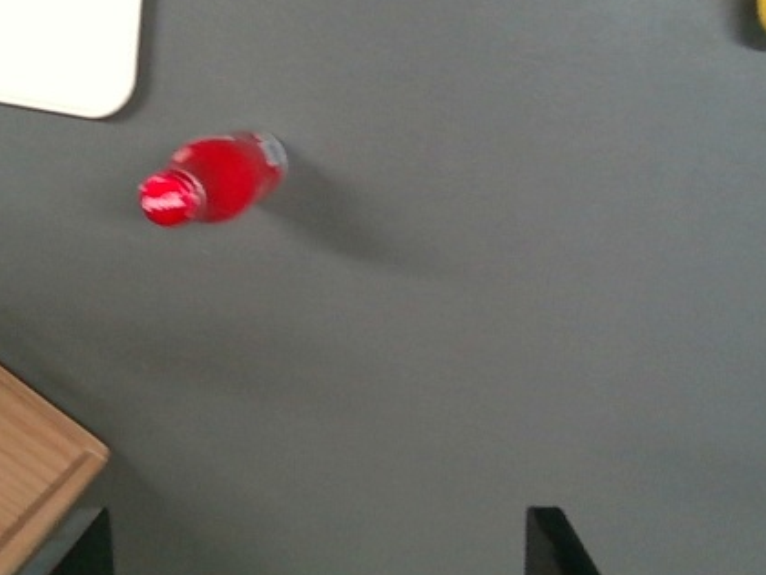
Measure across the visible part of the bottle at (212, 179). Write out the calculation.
Actual size ~ 5.0 cm
Opposite edges: (205, 139), (220, 220)
Size in pixels = sqrt((220 - 205)**2 + (220 - 139)**2) = 82 px
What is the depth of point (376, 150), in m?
0.515
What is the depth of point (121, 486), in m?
0.603
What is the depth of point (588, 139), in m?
0.503
